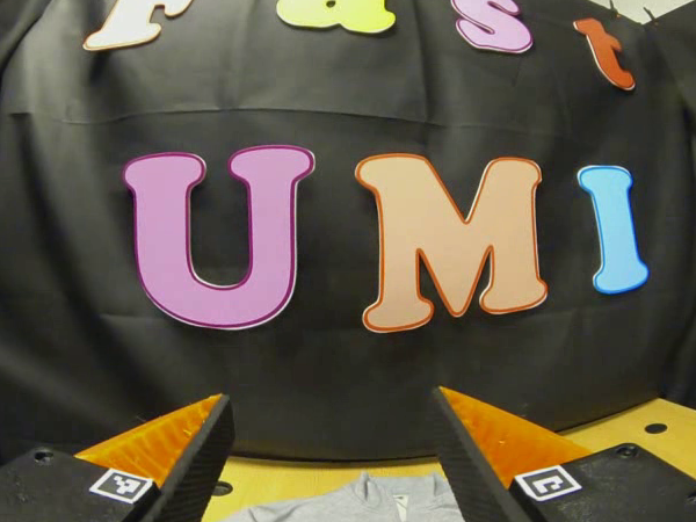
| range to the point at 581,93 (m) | 0.590 |
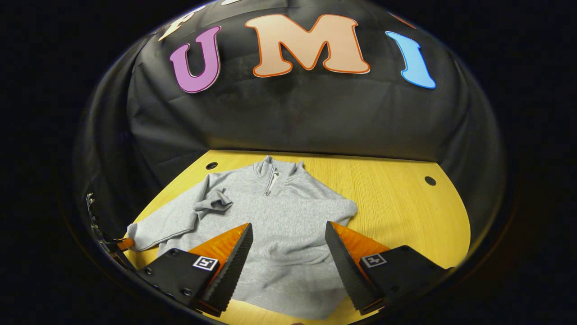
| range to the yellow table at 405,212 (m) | 0.272 |
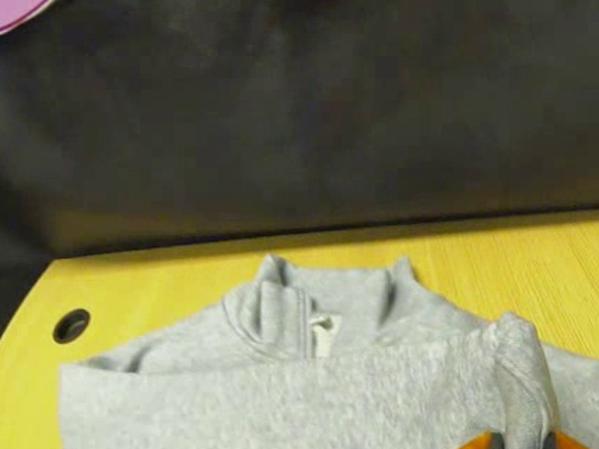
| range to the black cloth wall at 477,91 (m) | 0.355 |
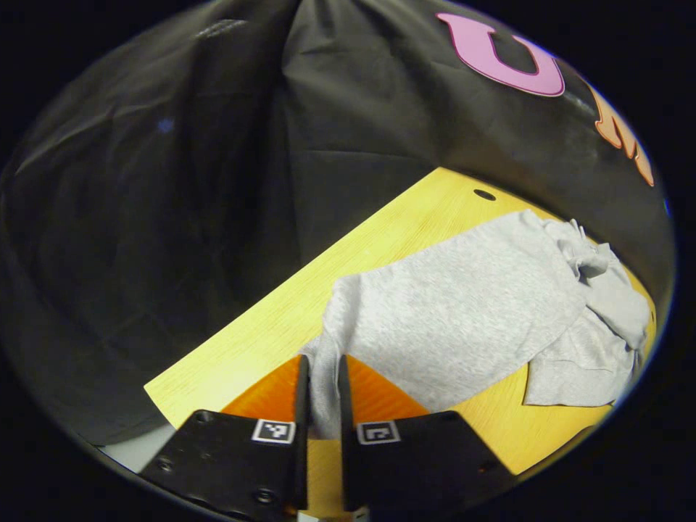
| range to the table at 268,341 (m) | 0.160 |
